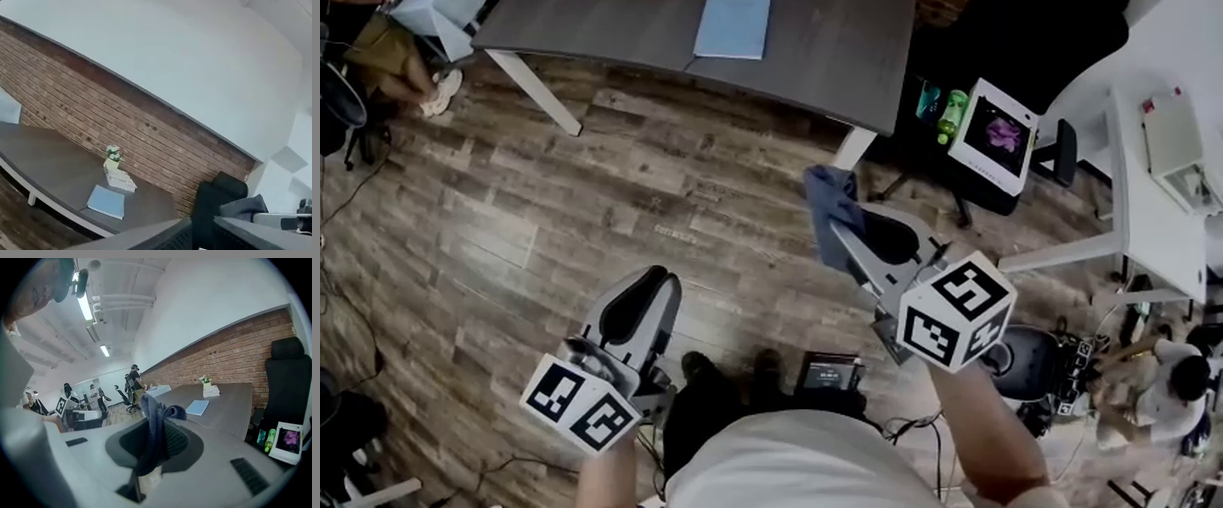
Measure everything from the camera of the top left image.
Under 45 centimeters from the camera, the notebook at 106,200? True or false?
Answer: False.
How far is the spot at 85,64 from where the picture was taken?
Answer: About 138.2 centimeters.
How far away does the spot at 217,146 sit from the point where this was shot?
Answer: About 129.1 centimeters.
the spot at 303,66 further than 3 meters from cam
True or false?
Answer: False.
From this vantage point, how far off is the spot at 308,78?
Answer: About 111.1 centimeters.
